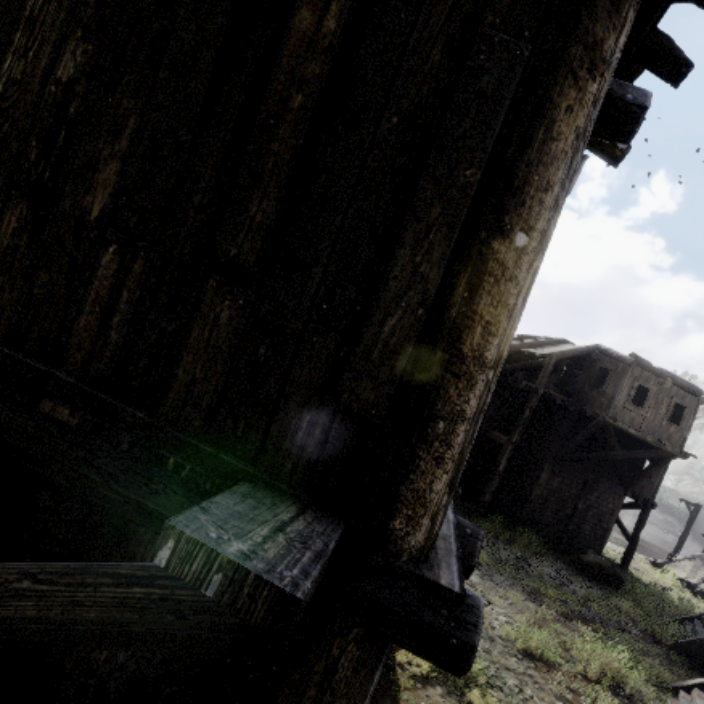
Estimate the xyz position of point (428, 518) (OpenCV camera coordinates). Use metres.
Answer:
(0.31, 0.68, 2.02)

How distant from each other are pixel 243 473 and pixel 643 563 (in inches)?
1417

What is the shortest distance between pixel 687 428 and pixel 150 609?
26.7 m

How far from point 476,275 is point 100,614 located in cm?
209

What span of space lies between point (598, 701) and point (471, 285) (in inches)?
467

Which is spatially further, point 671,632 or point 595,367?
point 595,367

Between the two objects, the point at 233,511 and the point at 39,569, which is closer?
the point at 233,511

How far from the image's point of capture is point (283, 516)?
188cm

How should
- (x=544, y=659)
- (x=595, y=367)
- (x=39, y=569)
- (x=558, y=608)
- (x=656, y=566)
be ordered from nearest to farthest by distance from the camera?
1. (x=39, y=569)
2. (x=544, y=659)
3. (x=558, y=608)
4. (x=595, y=367)
5. (x=656, y=566)

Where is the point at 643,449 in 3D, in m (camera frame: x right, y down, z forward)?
(14.77, 4.98, 24.93)

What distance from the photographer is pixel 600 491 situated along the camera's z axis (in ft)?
80.6

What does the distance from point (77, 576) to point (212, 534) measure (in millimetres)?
1130

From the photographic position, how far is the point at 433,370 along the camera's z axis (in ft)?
6.73

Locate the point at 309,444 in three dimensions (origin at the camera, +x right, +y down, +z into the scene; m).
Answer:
(-0.17, 0.39, 2.13)

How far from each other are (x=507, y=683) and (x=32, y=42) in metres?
11.2

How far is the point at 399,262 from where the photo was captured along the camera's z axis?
2.09 meters

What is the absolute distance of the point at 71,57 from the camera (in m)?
2.42

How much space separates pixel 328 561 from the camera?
1821 millimetres

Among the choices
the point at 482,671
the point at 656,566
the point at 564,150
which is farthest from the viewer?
the point at 656,566

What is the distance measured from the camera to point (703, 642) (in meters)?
15.1

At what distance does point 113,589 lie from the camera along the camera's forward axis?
2176 mm

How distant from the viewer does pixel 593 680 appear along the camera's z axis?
11019 millimetres

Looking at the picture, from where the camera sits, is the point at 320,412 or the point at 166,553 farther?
the point at 320,412
